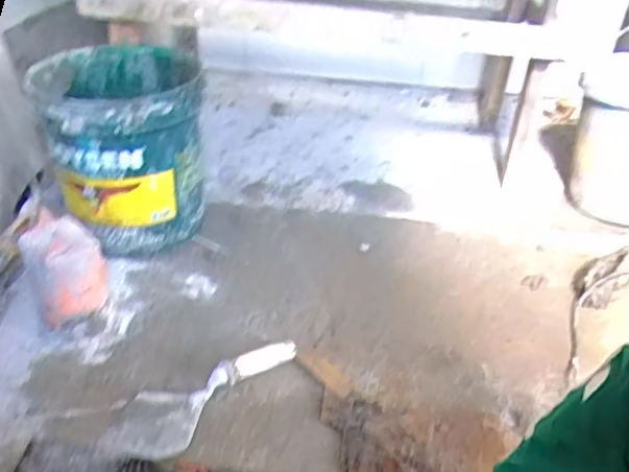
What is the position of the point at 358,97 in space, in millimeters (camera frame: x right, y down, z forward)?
(137, -432, 1899)

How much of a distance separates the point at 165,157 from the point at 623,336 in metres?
0.896

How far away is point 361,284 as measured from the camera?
1120 mm

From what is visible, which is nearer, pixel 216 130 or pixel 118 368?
pixel 118 368

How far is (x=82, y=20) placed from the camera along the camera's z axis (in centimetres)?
130.8

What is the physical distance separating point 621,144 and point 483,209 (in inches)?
13.33

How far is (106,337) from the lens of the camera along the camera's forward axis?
964 mm

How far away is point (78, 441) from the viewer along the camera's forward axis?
0.798 meters

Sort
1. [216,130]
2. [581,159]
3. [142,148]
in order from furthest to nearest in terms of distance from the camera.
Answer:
1. [216,130]
2. [581,159]
3. [142,148]

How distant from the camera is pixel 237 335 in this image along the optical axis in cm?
101.1

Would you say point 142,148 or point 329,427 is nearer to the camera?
point 329,427

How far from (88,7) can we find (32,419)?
2.863 feet

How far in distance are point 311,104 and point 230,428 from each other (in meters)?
1.131

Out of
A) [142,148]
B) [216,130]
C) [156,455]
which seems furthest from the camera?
[216,130]

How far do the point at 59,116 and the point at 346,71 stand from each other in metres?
0.855

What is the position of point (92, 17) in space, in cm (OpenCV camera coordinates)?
(-47.5, -46.7, 129.8)

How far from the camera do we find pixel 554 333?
1.087m

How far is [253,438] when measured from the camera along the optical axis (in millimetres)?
850

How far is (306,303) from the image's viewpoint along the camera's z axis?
1.063 metres

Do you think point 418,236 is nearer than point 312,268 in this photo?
No

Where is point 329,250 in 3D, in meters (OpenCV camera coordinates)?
(0.029, 0.028, 1.200)

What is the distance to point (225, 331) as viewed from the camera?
1016 millimetres

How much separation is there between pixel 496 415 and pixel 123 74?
89.8cm
